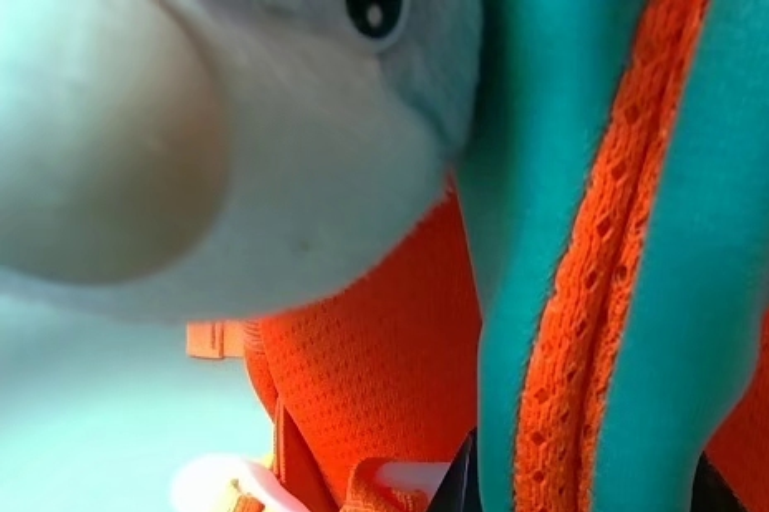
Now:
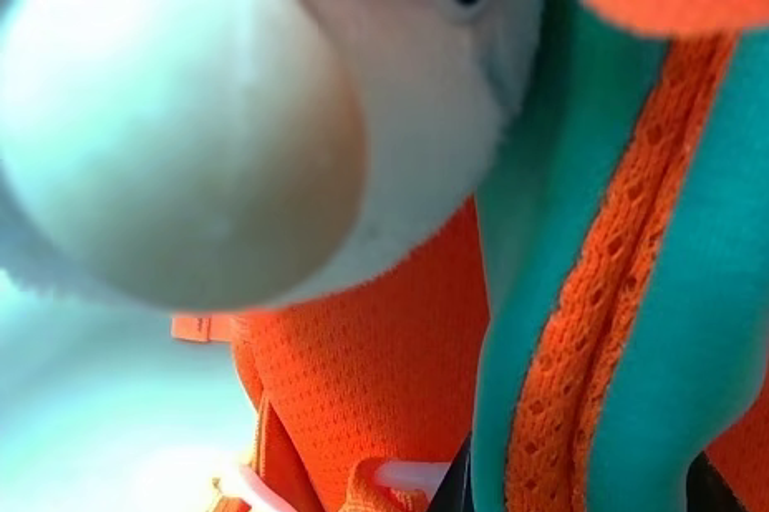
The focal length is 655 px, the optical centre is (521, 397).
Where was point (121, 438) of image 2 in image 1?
[130, 450]
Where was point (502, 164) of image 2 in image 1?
[466, 167]
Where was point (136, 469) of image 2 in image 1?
[145, 481]
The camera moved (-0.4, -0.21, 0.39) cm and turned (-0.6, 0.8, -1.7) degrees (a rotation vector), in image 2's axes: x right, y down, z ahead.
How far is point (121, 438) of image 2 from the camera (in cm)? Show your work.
Match in image 1: (130, 450)
Lens distortion: small
Corrected for the turn = (130, 450) rotated by (0.6, -0.8, 1.7) degrees = (116, 432)
Parallax in y = 432 − 438 = -6 px, too small to triangulate
Depth ≈ 26.5 cm
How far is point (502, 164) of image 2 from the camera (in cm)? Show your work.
Match in image 1: (466, 167)
Lens distortion: small
Corrected for the turn = (466, 167) rotated by (0.6, -0.8, 1.7) degrees = (464, 157)
Parallax in x = 464 − 502 = -38 px
Pixels from centre = 464 − 521 = -57 px
Depth = (focal length × move right − pixels from centre × move ahead) / parallax = (655 × (-0.4) − (-57) × 0.39) / (-38) = (-262 − (-22.23)) / (-38) = -239.77 / (-38) = 6.3 cm
